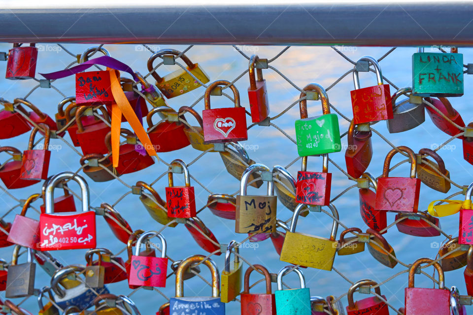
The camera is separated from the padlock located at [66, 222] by 76.7 cm.
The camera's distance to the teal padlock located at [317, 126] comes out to 69.2 cm.
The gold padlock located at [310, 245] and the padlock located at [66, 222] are 23.0 cm apart.
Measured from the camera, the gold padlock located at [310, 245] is 73.1 cm away.
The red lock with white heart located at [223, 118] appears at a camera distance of 73.0 cm.
